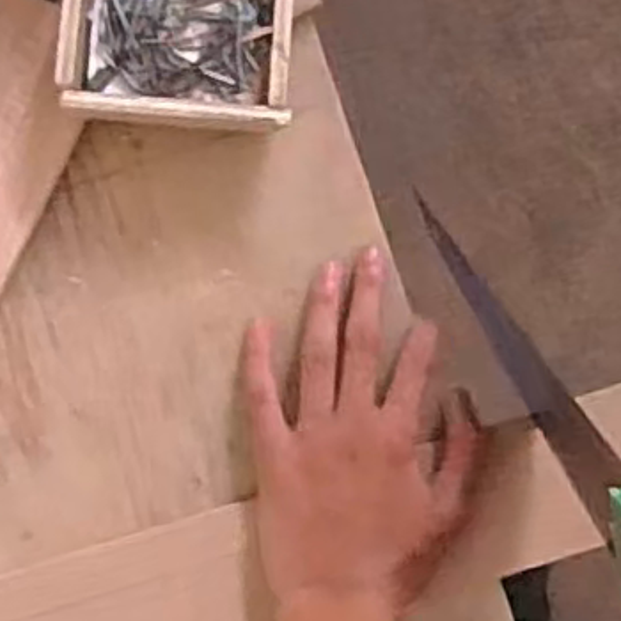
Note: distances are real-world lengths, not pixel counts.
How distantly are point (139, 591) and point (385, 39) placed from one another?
926 millimetres

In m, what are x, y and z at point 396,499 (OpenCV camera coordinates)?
(0.041, 0.089, 0.526)

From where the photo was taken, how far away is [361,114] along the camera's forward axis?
1.363m

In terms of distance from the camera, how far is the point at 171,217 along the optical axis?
0.562m

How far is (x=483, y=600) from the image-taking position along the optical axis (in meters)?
0.566

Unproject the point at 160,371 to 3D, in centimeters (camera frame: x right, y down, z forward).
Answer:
(-7.7, 3.1, 56.5)

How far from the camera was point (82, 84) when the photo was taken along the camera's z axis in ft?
1.712

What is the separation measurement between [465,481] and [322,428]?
76mm

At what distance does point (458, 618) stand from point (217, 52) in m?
0.309

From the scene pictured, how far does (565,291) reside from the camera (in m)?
1.330

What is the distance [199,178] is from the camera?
55.9cm

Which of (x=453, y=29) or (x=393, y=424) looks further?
(x=453, y=29)

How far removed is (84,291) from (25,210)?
51mm

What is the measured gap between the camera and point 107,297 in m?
0.565

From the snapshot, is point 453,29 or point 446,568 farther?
point 453,29

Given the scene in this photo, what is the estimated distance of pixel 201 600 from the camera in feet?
1.858

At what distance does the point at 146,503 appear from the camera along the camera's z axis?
1.864 feet

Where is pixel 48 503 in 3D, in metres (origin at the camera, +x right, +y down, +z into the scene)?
(-0.134, 0.097, 0.572)

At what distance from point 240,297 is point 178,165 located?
7.5cm

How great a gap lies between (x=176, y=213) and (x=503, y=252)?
841mm
